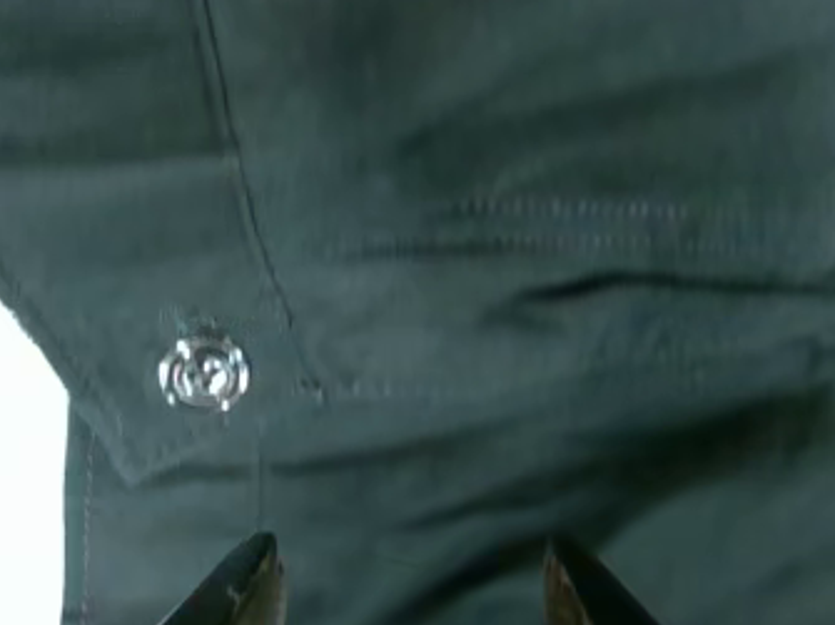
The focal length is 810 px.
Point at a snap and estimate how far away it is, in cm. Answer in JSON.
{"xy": [208, 372], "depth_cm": 16.1}
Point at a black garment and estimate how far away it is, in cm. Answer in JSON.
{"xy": [669, 212], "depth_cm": 18.3}
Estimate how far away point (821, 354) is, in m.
0.205
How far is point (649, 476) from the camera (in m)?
0.203
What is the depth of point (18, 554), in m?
0.156
